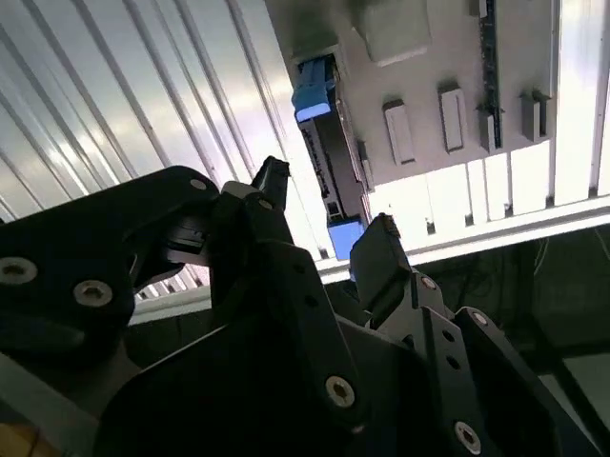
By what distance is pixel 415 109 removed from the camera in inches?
12.92

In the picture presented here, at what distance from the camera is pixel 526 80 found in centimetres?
31.2

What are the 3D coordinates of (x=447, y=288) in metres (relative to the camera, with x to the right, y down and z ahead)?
(0.559, 0.241, 1.461)

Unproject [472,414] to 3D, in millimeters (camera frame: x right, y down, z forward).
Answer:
(32, 36, 72)

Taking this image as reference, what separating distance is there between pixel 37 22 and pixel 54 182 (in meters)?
0.15

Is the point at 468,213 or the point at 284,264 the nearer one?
the point at 284,264

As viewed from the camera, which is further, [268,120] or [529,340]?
[529,340]

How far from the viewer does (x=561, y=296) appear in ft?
4.89

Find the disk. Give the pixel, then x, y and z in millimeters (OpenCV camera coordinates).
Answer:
(329, 153), at (14, -39, 200)

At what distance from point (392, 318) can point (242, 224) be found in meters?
0.05

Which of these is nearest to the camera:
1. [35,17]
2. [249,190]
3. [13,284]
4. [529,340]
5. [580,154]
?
[13,284]

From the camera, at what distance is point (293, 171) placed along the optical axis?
37.8 cm

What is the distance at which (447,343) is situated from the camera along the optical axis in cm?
8.8

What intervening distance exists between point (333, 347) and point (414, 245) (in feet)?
1.20

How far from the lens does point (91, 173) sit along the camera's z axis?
390mm

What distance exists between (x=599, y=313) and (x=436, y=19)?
1.74m

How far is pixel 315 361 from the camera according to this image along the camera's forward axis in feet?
0.22

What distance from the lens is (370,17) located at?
0.17m
